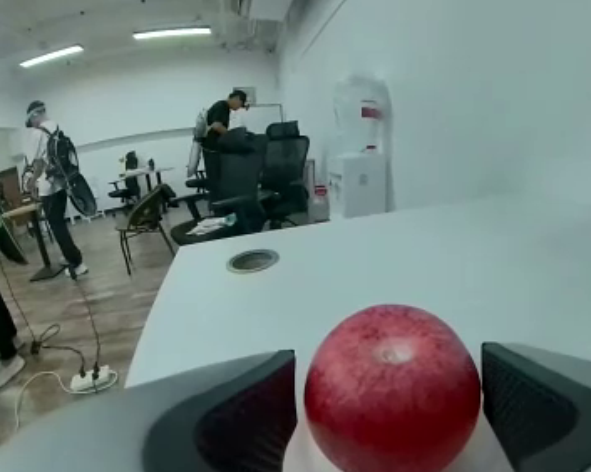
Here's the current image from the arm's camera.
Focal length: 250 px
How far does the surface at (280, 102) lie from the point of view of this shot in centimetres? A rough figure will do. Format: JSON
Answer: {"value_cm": 497}
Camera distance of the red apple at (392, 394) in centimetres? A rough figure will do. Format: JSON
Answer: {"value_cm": 6}
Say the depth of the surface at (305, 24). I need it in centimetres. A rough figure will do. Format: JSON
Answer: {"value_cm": 278}
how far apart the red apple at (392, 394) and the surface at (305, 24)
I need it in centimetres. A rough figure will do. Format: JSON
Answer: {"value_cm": 388}
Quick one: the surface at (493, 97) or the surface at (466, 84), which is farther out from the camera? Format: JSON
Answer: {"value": "surface at (466, 84)"}
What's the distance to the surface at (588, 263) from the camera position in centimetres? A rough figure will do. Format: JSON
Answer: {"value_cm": 18}
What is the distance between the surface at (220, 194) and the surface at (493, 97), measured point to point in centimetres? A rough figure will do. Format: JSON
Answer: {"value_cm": 182}
